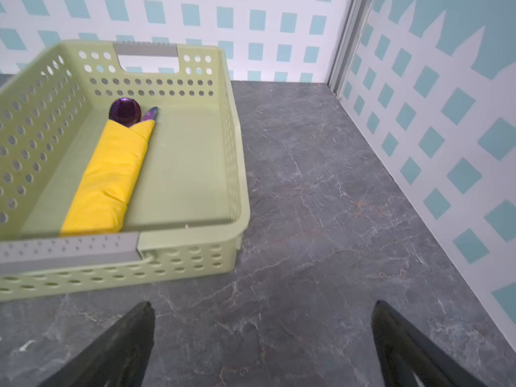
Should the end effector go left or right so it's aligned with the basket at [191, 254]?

The basket at [191, 254]? left.

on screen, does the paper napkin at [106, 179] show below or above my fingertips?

In the picture, the paper napkin at [106, 179] is above the fingertips.

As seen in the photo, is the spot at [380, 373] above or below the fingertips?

The spot at [380, 373] appears below the fingertips in the photo.

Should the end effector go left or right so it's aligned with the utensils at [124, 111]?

The utensils at [124, 111]? left.

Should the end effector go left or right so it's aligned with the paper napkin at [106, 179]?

The paper napkin at [106, 179]? left.

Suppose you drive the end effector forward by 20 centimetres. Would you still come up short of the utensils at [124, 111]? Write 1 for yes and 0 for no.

1

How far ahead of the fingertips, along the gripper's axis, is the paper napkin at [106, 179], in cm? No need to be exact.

Approx. 15 centimetres.

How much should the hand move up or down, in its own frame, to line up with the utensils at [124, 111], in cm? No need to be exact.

It's 4 centimetres up in the gripper's frame.

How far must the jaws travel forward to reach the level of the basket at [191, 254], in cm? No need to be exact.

The basket at [191, 254] is 6 centimetres ahead.

